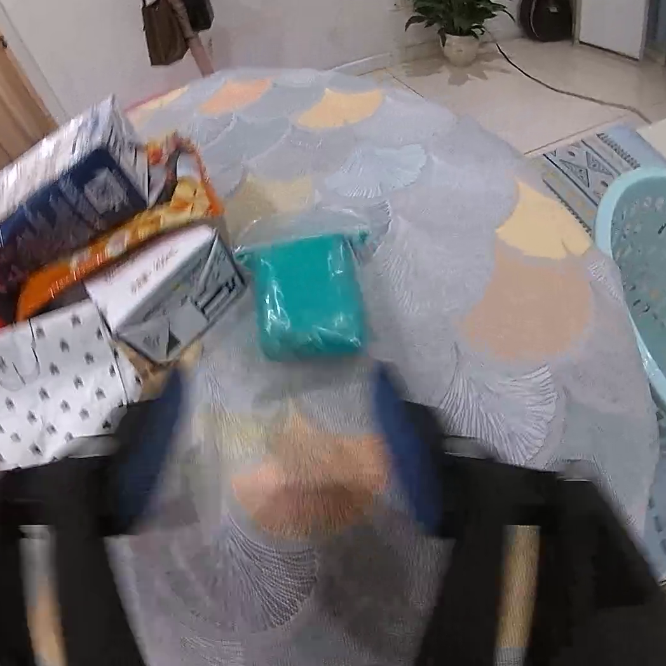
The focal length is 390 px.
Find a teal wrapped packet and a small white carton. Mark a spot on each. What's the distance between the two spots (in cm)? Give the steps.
Teal wrapped packet: at (311, 302), depth ≈ 13.1 cm
Small white carton: at (173, 297), depth ≈ 15.0 cm
Gap in the image plane ≈ 5.3 cm
Depth gap = 15.0 − 13.1 = 1.9 cm
Straight-line distance = √(gap in the image plane² + depth gap²) = √(5.3² + 1.9²) = 5.6 cm
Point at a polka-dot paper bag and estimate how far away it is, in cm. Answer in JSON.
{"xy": [27, 384], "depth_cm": 12.1}
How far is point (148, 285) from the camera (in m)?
0.141
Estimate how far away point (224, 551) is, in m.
0.114
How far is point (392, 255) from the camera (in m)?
0.165
